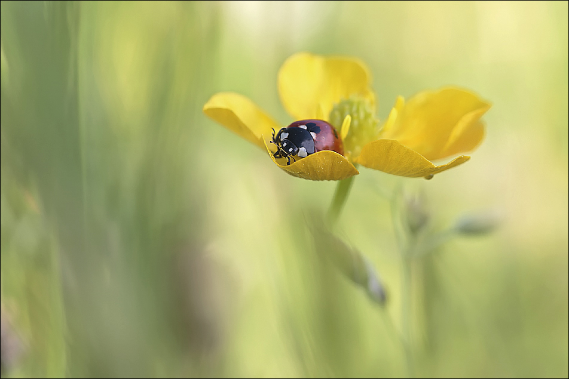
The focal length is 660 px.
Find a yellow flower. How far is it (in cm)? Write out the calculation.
Position in the image: (358, 122)
Edges: (208, 102), (483, 136)
Span in the image = sqrt((483 - 208)^2 + (136 - 102)^2) = 277 px
Real span: about 2.7 cm
Distance from the camera = focal length * real span / span in the image = 660 * 2.7 / 277 = 6.4 cm
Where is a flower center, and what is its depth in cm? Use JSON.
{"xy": [357, 125], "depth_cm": 6.7}
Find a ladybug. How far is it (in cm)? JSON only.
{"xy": [306, 139], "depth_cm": 5.6}
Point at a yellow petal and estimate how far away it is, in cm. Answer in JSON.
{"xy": [400, 160], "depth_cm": 5.2}
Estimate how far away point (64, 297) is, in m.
0.06
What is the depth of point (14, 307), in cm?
6.1
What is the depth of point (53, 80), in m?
0.05
